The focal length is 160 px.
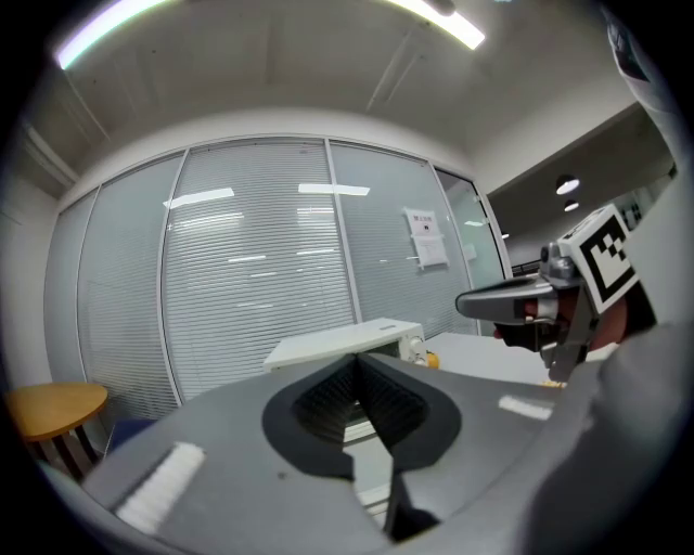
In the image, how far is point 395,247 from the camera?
41.23 inches

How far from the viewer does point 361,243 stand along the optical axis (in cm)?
98.0

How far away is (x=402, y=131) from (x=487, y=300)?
2.09m

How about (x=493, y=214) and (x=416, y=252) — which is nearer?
(x=416, y=252)

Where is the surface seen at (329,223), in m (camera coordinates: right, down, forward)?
(-0.109, -0.310, 0.944)

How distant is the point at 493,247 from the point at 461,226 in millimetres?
693

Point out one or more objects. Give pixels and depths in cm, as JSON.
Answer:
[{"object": "toaster oven", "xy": [345, 343], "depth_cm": 39.5}]

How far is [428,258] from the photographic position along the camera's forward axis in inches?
43.50

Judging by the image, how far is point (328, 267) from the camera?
891 millimetres

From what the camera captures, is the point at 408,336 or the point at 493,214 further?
the point at 493,214

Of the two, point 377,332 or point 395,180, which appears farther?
point 395,180

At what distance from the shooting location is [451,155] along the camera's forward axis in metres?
1.61

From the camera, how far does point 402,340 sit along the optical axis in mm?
398

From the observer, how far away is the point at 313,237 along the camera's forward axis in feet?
2.95

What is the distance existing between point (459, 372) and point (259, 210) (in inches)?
48.62

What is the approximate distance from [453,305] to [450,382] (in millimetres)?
1328

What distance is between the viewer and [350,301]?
0.89 metres

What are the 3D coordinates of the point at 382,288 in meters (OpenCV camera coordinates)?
(0.209, 0.079, 0.962)
